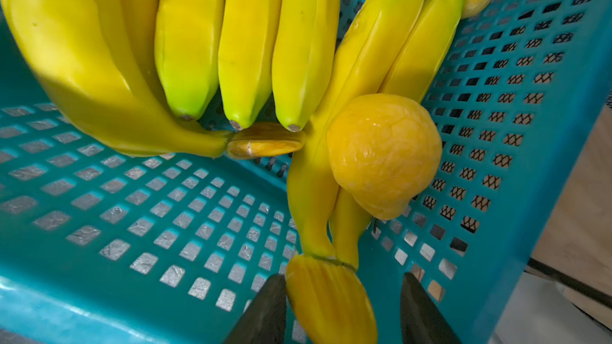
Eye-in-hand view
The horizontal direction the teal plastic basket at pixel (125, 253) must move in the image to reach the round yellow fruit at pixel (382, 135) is right.
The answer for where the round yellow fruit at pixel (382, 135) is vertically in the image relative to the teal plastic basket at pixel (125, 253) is up.
